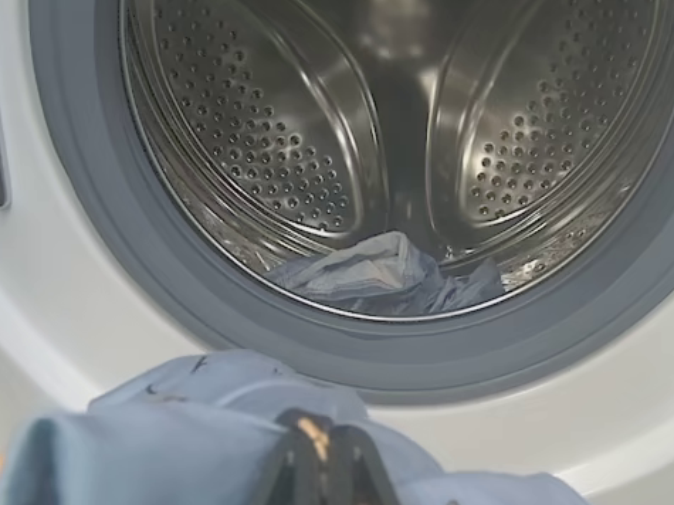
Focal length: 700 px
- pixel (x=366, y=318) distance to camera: 41.0 cm.
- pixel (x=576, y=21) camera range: 63.8 cm.
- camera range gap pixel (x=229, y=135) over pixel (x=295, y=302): 30.0 cm.
